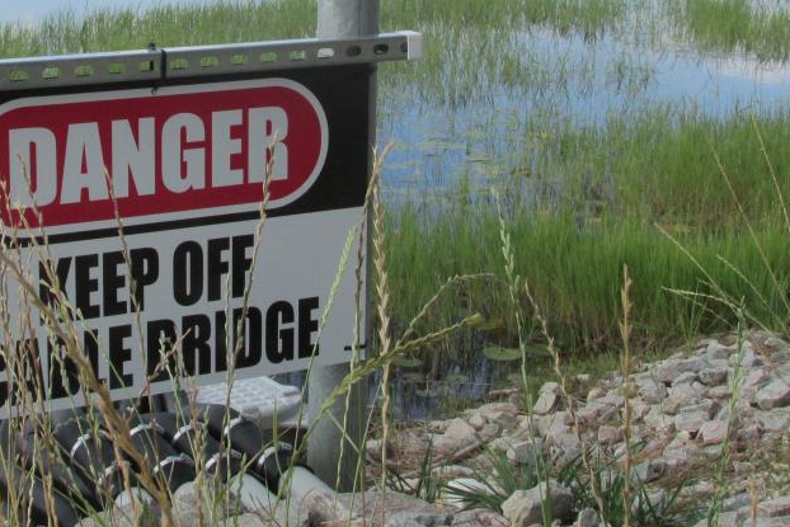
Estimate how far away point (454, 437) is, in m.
4.949
